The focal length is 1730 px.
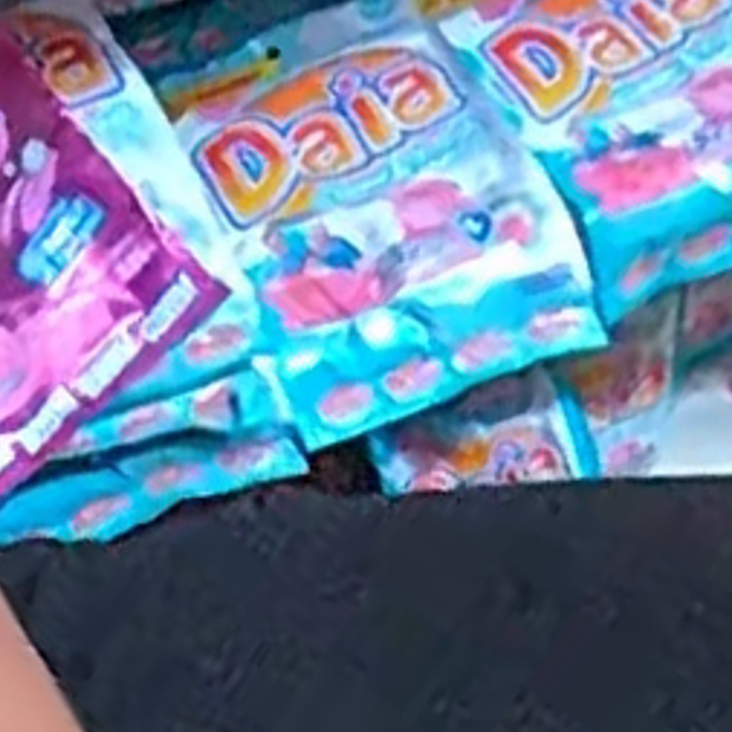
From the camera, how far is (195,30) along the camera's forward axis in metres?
0.815

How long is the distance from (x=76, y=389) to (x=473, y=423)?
1.072 feet

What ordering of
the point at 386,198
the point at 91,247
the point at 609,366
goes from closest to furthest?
the point at 91,247 < the point at 386,198 < the point at 609,366

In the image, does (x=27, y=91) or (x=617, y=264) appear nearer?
(x=27, y=91)

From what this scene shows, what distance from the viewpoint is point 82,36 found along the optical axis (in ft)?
2.433

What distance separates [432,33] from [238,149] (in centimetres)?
11.2

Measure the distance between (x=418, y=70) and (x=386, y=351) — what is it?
0.147m

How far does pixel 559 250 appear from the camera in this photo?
762mm

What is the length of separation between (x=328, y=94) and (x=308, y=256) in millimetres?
96

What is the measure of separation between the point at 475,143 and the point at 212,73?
0.133 metres

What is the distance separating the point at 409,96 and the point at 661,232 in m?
0.129

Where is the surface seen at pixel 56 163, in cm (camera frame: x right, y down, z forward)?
(-12.4, -8.1, 68.3)

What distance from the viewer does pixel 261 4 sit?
819 millimetres

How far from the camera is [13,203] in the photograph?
26.95 inches

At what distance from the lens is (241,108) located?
0.808 meters

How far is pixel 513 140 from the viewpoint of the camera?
780mm

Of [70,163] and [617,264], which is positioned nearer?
[70,163]

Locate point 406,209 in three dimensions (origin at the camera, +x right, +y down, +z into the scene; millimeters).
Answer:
(17, -68, 754)

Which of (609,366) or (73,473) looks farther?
(609,366)

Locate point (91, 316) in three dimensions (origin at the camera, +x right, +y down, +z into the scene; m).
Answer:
(-0.109, -0.020, 0.679)

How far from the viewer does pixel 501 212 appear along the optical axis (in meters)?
0.754

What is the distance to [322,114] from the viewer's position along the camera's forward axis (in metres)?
0.798

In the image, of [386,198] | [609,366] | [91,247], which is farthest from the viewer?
[609,366]
